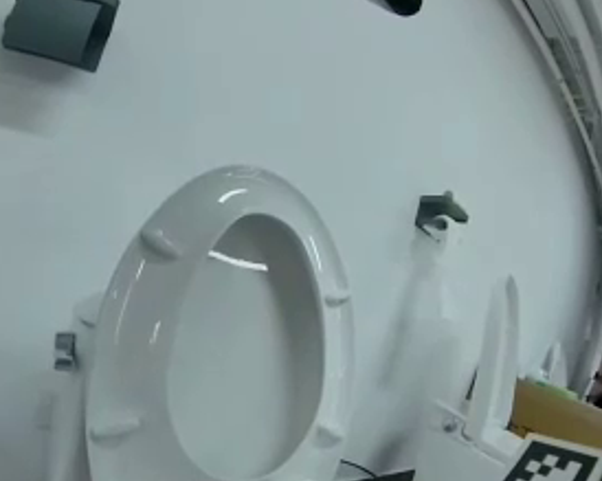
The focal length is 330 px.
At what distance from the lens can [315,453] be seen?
1.301 feet

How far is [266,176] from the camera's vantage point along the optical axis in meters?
0.430

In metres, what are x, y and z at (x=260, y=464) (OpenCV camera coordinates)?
(-0.035, 0.264, 0.337)

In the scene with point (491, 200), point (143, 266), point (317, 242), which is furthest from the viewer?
point (491, 200)

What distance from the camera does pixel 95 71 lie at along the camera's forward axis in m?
0.524

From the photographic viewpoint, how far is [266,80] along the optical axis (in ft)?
2.452

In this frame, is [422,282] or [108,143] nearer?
[108,143]

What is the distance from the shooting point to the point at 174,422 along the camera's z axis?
27.0cm

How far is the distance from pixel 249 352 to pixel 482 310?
143.0 cm

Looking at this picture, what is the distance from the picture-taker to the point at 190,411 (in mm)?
337

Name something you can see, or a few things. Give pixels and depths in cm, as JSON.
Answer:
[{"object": "raised toilet seat", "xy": [240, 350], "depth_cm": 40.3}]

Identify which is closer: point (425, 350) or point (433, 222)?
point (433, 222)

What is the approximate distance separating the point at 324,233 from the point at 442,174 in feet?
2.903

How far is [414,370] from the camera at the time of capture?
1.190 metres

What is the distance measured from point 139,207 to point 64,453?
446 millimetres

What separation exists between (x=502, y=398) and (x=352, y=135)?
1032 mm

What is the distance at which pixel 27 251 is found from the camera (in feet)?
1.456

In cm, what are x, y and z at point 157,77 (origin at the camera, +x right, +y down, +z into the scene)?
(-25.2, -32.5, 59.5)
